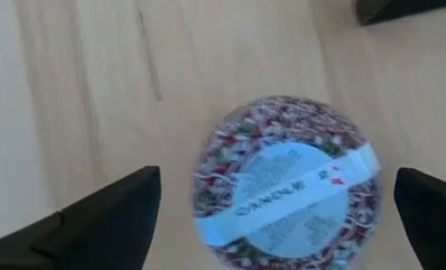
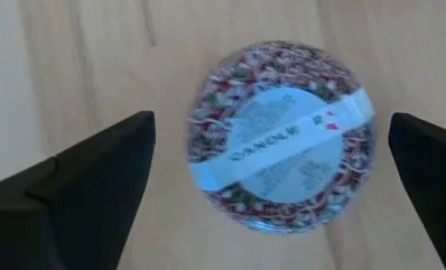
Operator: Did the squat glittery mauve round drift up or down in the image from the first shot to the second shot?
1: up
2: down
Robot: 1
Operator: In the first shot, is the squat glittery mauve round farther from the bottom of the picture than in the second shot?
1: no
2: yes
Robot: 1
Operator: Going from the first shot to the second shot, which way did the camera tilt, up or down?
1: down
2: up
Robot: 1
